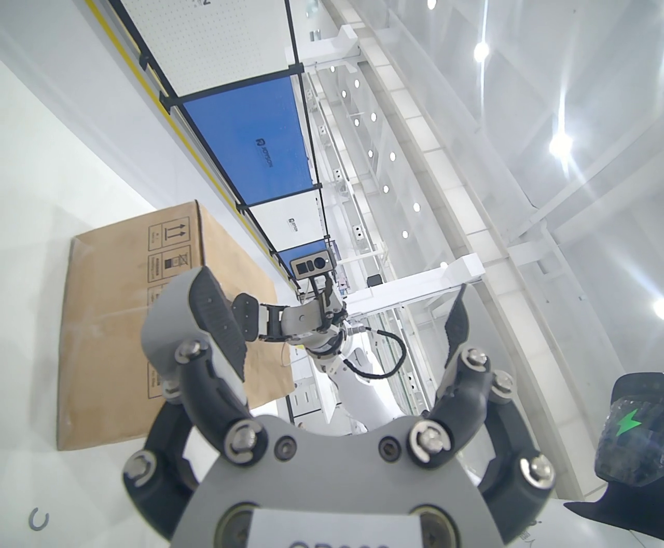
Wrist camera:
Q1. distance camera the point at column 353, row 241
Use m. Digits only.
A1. 7.634

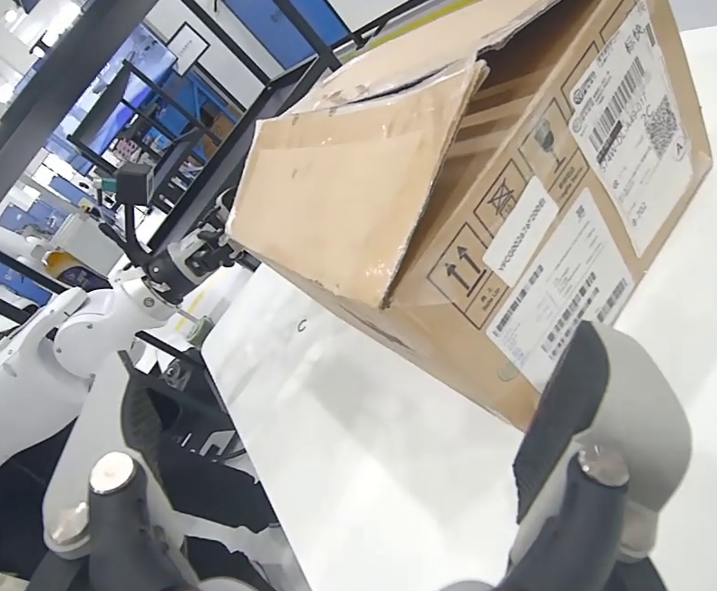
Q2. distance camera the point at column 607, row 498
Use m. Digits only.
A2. 0.068

